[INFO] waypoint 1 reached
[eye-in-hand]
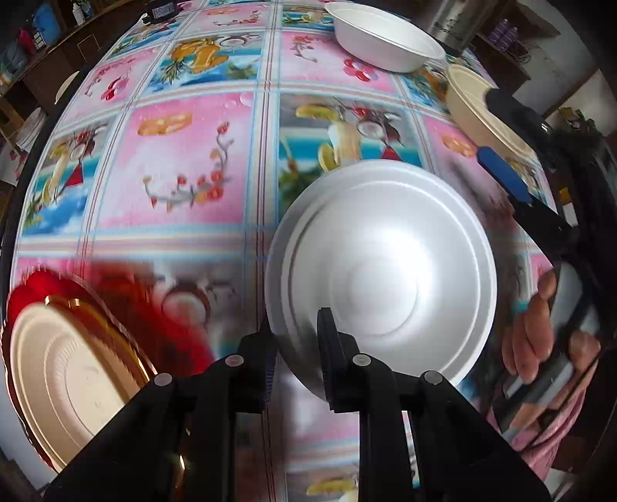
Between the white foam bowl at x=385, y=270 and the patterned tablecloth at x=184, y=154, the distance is 16.4cm.
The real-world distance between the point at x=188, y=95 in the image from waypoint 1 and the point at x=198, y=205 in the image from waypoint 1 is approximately 12.1cm.
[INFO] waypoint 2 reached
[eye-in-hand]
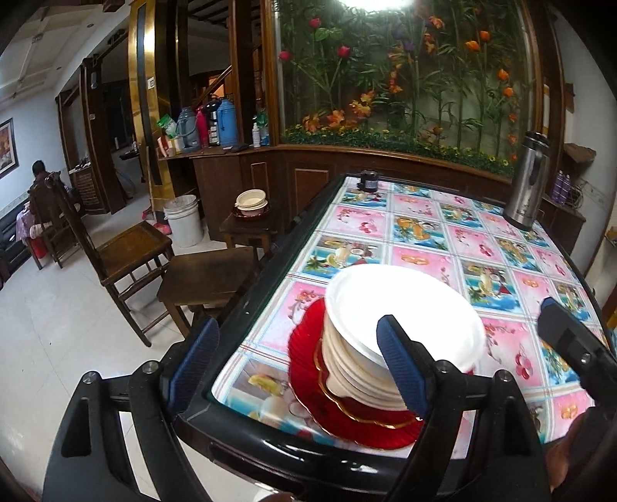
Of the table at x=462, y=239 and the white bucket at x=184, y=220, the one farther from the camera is the white bucket.
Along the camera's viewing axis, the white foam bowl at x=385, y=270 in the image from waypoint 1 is 13.6cm out.
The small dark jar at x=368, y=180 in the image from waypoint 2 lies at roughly 65.6cm from the camera.
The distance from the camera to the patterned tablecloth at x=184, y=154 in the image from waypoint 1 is 15.5cm.
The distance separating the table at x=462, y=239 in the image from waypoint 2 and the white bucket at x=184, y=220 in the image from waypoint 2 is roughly 183.2cm.
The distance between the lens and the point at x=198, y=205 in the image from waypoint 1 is 14.8cm.
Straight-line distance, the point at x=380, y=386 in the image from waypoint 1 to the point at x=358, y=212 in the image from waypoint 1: 9.1cm.
